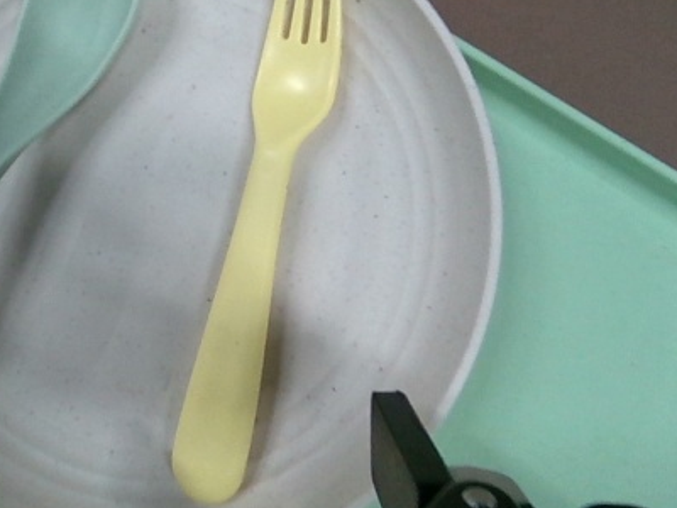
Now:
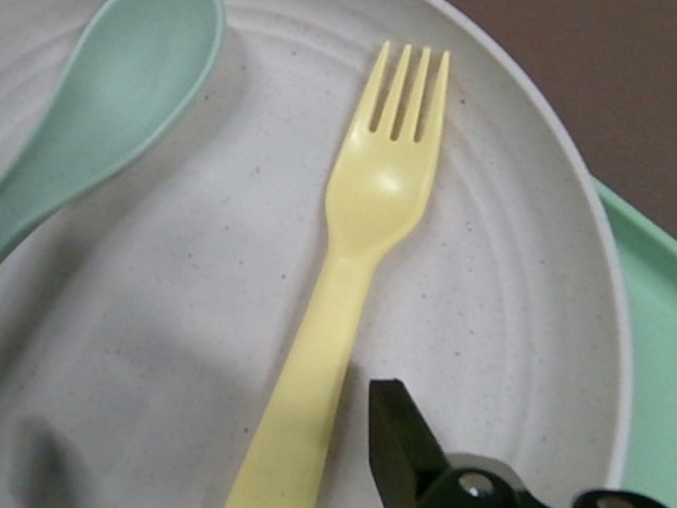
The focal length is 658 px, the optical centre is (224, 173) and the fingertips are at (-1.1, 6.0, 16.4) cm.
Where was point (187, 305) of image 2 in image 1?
[148, 208]
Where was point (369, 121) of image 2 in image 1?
[282, 29]
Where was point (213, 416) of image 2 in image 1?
[181, 292]
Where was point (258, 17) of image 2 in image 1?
out of view
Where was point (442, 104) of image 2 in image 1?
[339, 6]
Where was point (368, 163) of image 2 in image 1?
[283, 67]
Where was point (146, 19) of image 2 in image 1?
out of view
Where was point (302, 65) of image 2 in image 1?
out of view
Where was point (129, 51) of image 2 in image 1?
[69, 2]
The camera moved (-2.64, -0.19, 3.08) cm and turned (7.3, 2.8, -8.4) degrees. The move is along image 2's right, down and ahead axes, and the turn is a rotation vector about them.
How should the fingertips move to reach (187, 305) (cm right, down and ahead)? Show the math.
Match in image 1: (148, 208)
Lens distortion: small
Without the rotation = (148, 208) rotated by (-7.3, -2.8, 8.4) degrees = (103, 279)
Shift in x = 103 - 187 = -84 px
Pixels from centre = 103 - 224 = -121 px
Depth = (focal length × move right - pixels from centre × move ahead) / shift = (658 × (-2.64) - (-121) × 3.08) / (-84) = (-1737.12 - (-372.68)) / (-84) = -1364.44 / (-84) = 16.2 cm
Right of the camera = (x - centre x) × depth / focal length = (187 - 224) × 16.2 / 658 = -0.9 cm
Down from the camera = (y - centre y) × depth / focal length = (305 - 173) × 16.2 / 658 = 3.2 cm
From the fingertips = (right, down, depth) - fingertips = (-0.9, 3.2, 16.2) - (-1.1, 6.0, 16.4) = (0.2, -2.8, -0.2) cm
Between the fingers? no
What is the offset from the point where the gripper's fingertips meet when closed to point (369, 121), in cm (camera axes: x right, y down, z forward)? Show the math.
Match in image 1: (282, 29)
Lens distortion: small
Without the rotation = (282, 29) rotated by (-7.3, -2.8, 8.4) degrees = (263, 122)
Shift in x = 263 - 369 = -106 px
Pixels from centre = 263 - 224 = 39 px
Depth = (focal length × move right - pixels from centre × move ahead) / shift = (658 × (-2.64) - 39 × 3.08) / (-106) = (-1737.12 - 120.12) / (-106) = -1857.24 / (-106) = 17.5 cm
Right of the camera = (x - centre x) × depth / focal length = (369 - 224) × 17.5 / 658 = 3.9 cm
Down from the camera = (y - centre y) × depth / focal length = (121 - 173) × 17.5 / 658 = -1.4 cm
From the fingertips = (right, down, depth) - fingertips = (3.9, -1.4, 17.5) - (-1.1, 6.0, 16.4) = (5.0, -7.4, 1.1) cm
Between the fingers? no
